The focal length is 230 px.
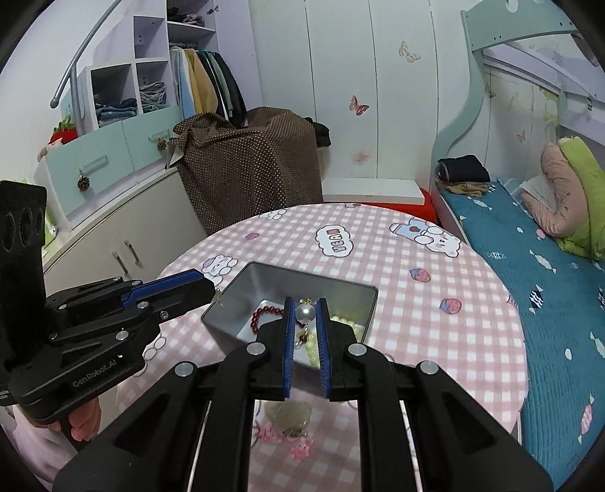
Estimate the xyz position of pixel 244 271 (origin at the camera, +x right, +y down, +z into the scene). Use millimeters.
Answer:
(-63, 27, 250)

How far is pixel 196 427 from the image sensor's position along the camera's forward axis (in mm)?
51

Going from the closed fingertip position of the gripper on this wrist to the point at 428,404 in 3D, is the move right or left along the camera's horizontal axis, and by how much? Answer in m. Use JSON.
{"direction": "right", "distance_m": 0.035}

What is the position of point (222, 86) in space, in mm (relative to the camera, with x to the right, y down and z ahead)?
(-463, -936, 1073)

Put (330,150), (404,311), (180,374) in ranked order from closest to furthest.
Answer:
(180,374)
(404,311)
(330,150)

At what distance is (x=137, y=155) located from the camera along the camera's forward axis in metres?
0.748

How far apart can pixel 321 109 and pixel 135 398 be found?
1.563 meters

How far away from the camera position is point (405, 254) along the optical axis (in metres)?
0.337

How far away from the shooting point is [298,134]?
3.113 ft

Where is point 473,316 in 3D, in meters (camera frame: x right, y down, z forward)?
(0.211, 0.087, 0.221)

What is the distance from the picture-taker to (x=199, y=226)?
1083 mm

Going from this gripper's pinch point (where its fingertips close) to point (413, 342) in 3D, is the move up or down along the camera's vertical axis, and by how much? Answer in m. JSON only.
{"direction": "down", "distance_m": 0.068}

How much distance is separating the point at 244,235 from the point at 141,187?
2.060ft

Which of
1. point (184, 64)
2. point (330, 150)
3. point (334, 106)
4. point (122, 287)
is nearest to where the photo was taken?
point (122, 287)

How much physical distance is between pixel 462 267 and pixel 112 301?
411 millimetres

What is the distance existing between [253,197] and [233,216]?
0.576 feet

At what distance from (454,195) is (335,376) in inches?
53.11

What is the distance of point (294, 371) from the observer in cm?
16.7

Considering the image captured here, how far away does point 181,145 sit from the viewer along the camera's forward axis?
85.2cm

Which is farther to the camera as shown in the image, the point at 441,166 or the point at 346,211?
the point at 441,166

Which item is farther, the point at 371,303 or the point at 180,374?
the point at 371,303

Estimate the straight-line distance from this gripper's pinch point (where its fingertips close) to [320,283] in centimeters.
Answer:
10.4

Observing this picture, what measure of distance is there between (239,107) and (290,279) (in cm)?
135.6

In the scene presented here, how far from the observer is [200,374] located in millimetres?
67

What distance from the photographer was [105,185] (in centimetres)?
62.8

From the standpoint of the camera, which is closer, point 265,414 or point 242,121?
point 265,414

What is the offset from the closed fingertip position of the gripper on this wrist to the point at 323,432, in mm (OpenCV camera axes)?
(18, 126, 27)
